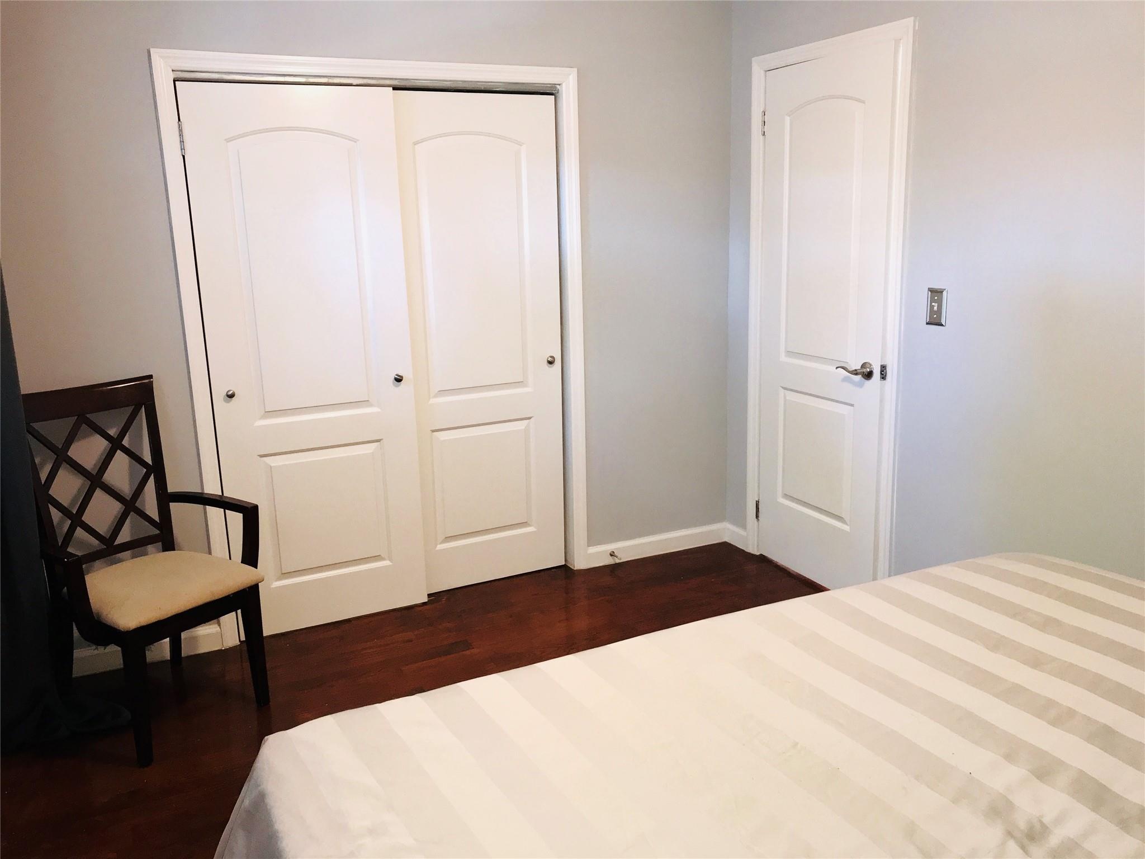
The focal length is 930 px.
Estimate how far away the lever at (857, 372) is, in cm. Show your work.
Endpoints: (836, 369), (874, 369)
Actual size ≈ 14.0 cm
Apparent size = 874 - 836 = 38 px
Distance from the camera = focal length · actual size / apparent size = 930 · 14.0 / 38 = 342.6 cm
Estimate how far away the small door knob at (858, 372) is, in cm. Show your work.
Endpoints: (835, 368), (874, 368)
Actual size ≈ 14.1 cm
Apparent size = 874 - 835 = 39 px
Distance from the camera = focal length · actual size / apparent size = 930 · 14.1 / 39 = 336.2 cm
